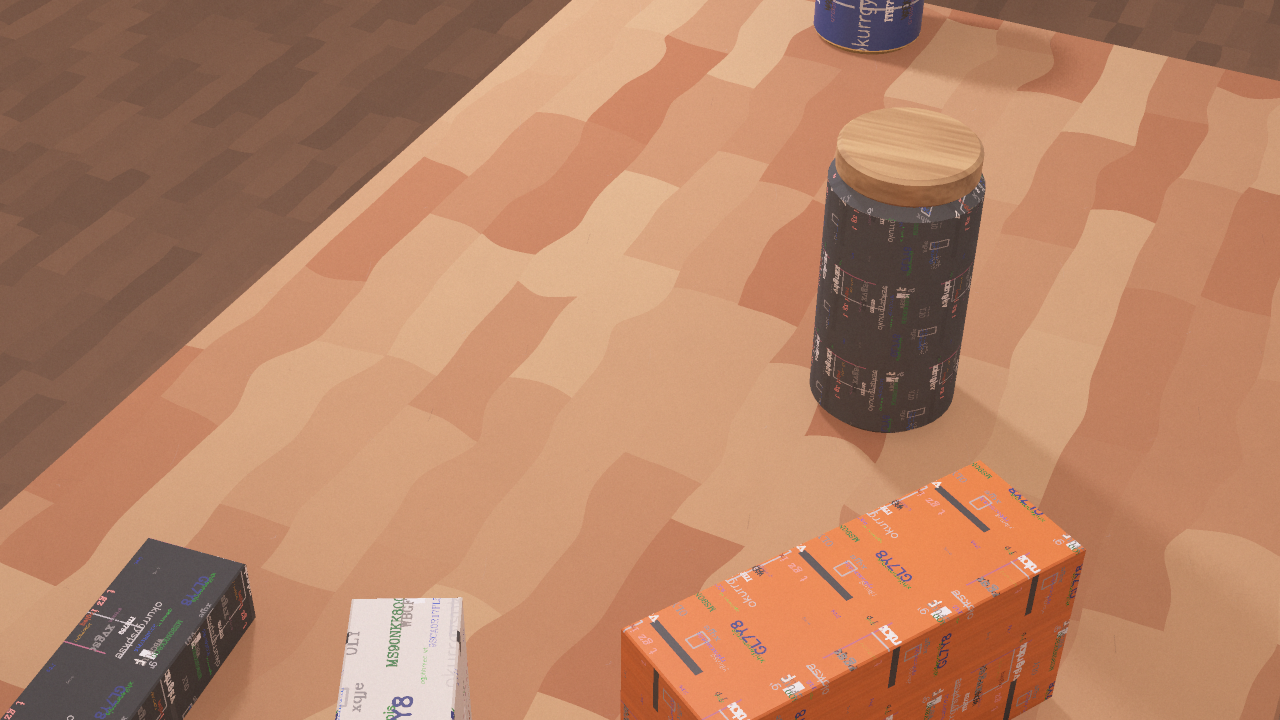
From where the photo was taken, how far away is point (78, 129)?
284.8 cm

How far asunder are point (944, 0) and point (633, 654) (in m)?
2.736

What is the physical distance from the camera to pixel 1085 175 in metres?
1.084

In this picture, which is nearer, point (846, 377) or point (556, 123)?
point (846, 377)

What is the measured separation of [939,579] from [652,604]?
0.522 ft

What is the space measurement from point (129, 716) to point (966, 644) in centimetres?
33.2

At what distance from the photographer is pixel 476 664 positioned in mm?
769

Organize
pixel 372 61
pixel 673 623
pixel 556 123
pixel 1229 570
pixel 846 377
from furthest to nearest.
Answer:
pixel 372 61
pixel 556 123
pixel 846 377
pixel 1229 570
pixel 673 623

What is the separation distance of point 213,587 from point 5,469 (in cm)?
157.8

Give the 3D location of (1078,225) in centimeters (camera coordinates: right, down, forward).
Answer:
(25.9, -7.9, 104.1)

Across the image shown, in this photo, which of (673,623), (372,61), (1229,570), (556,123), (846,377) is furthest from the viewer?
(372,61)

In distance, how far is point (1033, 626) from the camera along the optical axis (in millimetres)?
712

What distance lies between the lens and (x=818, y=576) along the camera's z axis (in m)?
0.688

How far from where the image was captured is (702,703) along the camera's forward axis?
63.7 centimetres

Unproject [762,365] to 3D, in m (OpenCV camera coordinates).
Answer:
(0.065, 0.003, 0.935)

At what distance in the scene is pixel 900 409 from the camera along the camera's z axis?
0.875 meters

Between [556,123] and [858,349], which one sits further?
[556,123]

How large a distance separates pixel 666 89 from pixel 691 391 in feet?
1.025

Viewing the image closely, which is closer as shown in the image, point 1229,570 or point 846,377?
point 1229,570

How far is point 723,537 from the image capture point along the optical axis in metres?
0.833

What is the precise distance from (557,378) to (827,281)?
0.158 metres

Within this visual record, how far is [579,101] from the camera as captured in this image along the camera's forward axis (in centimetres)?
114.8

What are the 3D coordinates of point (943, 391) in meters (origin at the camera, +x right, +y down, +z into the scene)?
(0.152, 0.016, 0.883)
